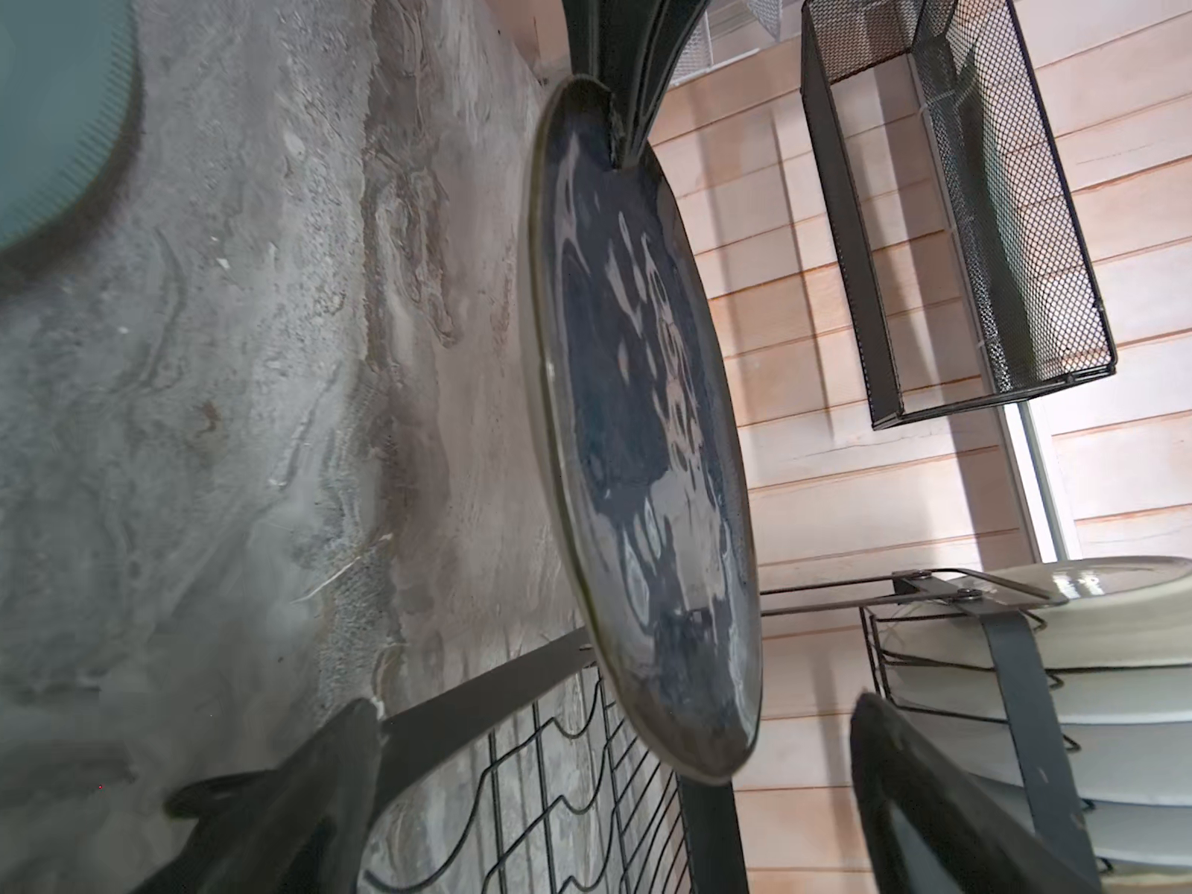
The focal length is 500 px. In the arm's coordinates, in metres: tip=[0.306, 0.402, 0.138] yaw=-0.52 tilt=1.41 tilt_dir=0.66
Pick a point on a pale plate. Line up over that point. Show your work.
Pale plate: pixel (1191, 774)
Spot straight below the gripper: (164, 768)
Error right in the picture ≈ 0.201 m
Error up in the picture ≈ 0.007 m
Picture right, in the arm's axes = (cos(yaw), sin(yaw)) = (cos(-0.52), sin(-0.52)) = (0.868, -0.497)
Picture up, in the arm's axes = (-sin(yaw), cos(yaw)) = (0.497, 0.868)
Move = error right × picture right + error up × picture up = 0.201 × (0.868, -0.497) + 0.007 × (0.497, 0.868) = (0.178, -0.094) m
Goal = tip + move = (0.306, 0.402) + (0.178, -0.094) = (0.484, 0.308) m
Length of the move = √(0.178² + (-0.094)²) = 0.201 m
Lined up before the move (within 0.02 m)? 0.201 ≥ 0.02, so no
